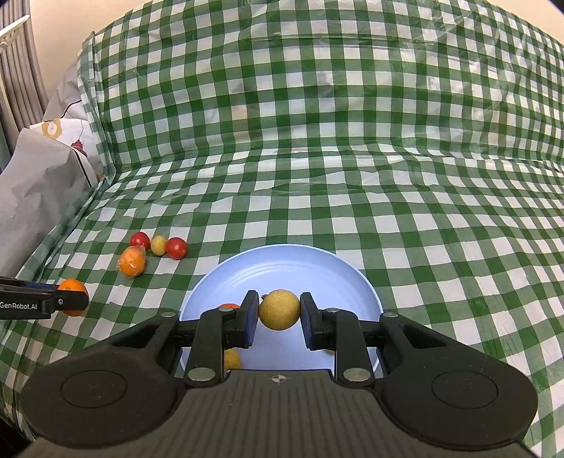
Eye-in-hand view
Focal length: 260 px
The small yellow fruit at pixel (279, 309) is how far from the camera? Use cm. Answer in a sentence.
The camera's distance to the small yellow fruit at pixel (279, 309) comes out to 12.3 centimeters.
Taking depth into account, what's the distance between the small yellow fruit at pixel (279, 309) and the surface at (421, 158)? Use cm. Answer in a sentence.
The direct distance between the small yellow fruit at pixel (279, 309) and the surface at (421, 158) works out to 47.3 centimeters.
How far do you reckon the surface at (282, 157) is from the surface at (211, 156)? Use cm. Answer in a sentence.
The estimated distance from the surface at (211, 156) to the surface at (282, 157) is 16.4 centimeters.
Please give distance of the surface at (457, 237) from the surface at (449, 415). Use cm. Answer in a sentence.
The segment joining the surface at (457, 237) and the surface at (449, 415) has a length of 35.7 centimeters.
